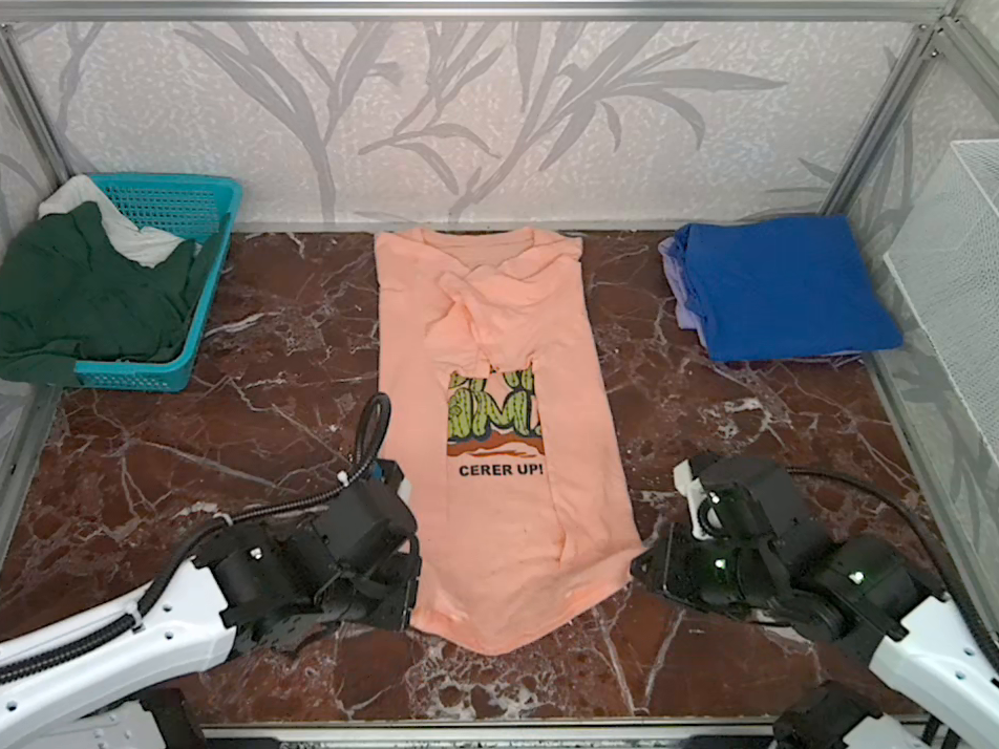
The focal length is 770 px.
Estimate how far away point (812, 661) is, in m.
0.828
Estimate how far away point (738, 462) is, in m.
0.653
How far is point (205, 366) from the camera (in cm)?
107.9
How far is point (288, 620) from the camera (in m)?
0.559
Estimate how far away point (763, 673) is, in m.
0.818
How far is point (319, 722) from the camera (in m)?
0.790
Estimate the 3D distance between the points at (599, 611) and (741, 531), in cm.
29.0
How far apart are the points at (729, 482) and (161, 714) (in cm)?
51.2
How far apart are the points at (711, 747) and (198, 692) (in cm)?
52.4
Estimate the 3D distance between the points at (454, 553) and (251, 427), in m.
0.317
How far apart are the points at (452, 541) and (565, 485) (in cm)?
15.8
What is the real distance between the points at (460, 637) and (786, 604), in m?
0.329
